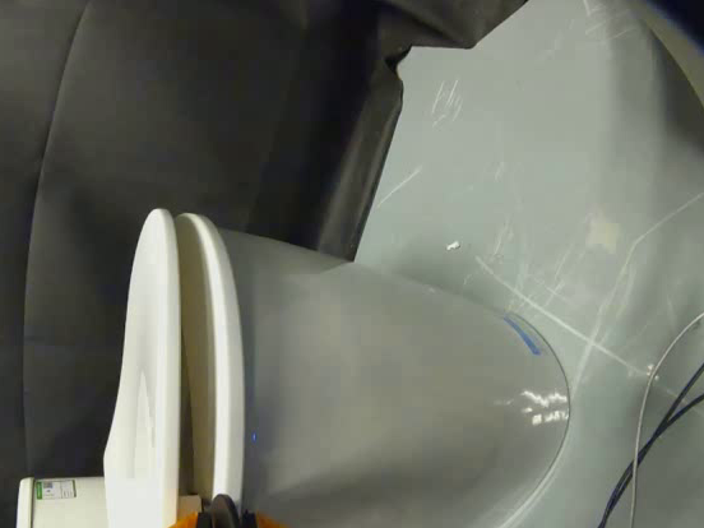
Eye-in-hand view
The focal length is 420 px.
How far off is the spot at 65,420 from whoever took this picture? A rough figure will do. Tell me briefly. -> Relative to the camera, the spot at 65,420 sits at a depth of 62 centimeters.
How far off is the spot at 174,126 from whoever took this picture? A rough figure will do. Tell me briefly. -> Relative to the camera, the spot at 174,126 sits at a depth of 61 centimeters.
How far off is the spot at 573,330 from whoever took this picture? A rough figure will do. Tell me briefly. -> Relative to the camera, the spot at 573,330 sits at a depth of 38 centimeters.
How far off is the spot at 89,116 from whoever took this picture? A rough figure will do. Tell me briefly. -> Relative to the camera, the spot at 89,116 sits at a depth of 53 centimeters.
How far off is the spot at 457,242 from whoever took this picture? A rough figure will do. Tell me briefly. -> Relative to the camera, the spot at 457,242 sits at a depth of 56 centimeters.
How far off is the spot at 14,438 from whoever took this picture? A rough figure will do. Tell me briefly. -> Relative to the camera, the spot at 14,438 sits at a depth of 56 centimeters.
